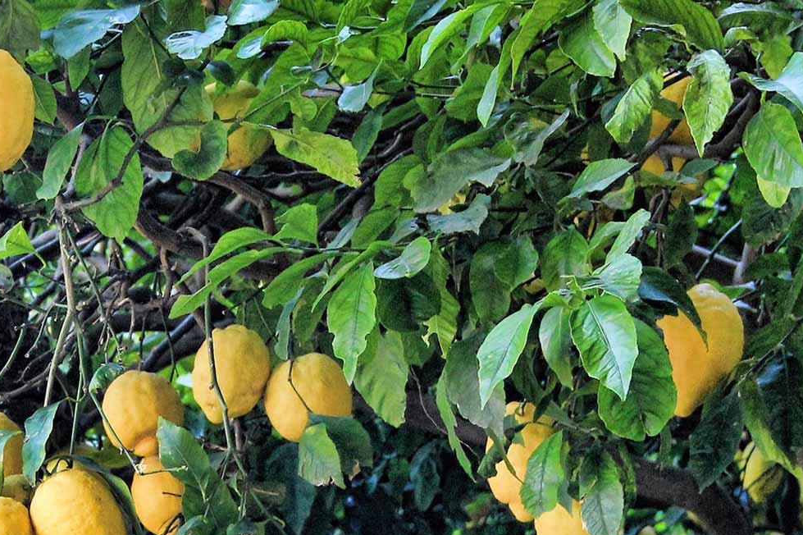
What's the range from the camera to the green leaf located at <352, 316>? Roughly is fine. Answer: Close to 1.4 meters.
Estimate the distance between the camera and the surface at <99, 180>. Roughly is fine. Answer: It's about 1.6 meters away.
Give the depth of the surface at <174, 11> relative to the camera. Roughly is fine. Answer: Its depth is about 1.5 meters.
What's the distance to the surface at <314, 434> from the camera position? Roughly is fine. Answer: About 1.6 meters from the camera.
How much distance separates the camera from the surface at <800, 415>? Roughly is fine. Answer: 1.7 meters or so.
